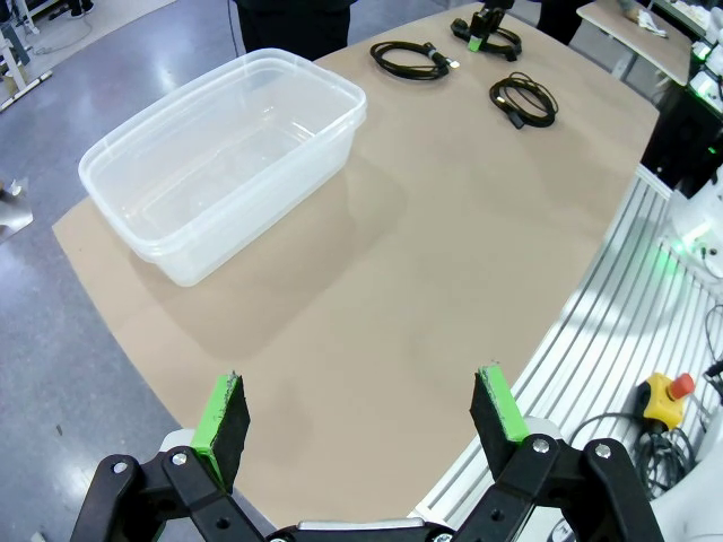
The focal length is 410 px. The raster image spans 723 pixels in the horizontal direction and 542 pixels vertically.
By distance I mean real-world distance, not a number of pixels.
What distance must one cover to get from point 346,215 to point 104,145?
12.80 inches

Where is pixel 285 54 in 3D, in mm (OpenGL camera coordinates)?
(-108, 320, -520)

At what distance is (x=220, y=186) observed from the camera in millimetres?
524

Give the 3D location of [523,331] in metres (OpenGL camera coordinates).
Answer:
(0.198, -0.064, -0.468)

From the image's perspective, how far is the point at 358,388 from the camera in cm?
41.9

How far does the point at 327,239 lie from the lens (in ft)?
1.659

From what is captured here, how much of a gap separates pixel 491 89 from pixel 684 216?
568 millimetres

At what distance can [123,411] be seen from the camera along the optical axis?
1176 millimetres

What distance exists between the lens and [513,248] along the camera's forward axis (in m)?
0.526

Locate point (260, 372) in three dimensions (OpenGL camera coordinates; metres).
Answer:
(-0.106, -0.099, -0.417)

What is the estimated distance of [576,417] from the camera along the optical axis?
0.566 metres

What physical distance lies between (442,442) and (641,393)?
439mm

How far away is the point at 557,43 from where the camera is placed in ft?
2.916

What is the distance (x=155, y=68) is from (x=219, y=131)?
218.5 centimetres

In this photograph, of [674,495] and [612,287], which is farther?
[612,287]

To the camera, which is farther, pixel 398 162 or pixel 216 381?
pixel 398 162

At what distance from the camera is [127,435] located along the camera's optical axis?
1139mm

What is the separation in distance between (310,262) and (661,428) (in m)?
0.618

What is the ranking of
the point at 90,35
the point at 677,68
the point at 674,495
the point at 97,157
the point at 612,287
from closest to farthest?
the point at 674,495 → the point at 97,157 → the point at 612,287 → the point at 677,68 → the point at 90,35

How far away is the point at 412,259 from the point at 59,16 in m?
4.577

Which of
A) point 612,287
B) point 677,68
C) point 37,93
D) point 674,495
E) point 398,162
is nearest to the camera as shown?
point 674,495

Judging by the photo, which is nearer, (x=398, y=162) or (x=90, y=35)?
(x=398, y=162)

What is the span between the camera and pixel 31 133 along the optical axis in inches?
70.82
